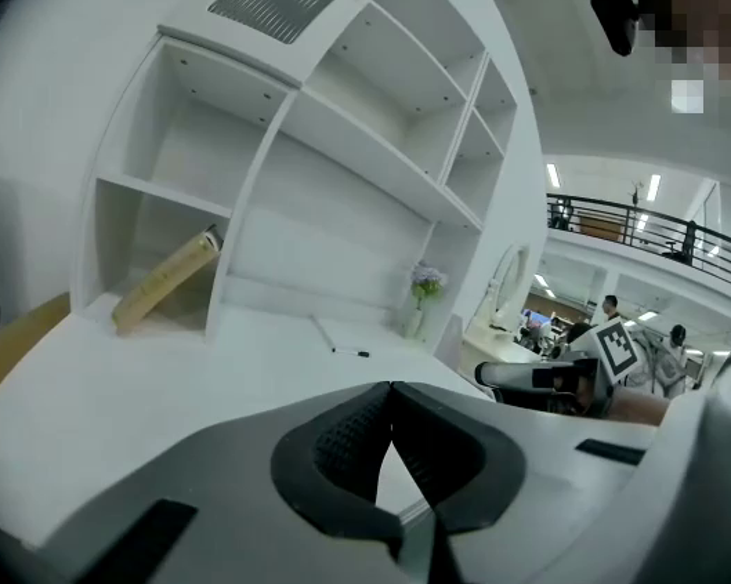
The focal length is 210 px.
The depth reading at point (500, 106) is 64 cm.
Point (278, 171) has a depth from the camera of 53 cm.
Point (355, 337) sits 69 cm from the camera.
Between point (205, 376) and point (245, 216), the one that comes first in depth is point (205, 376).
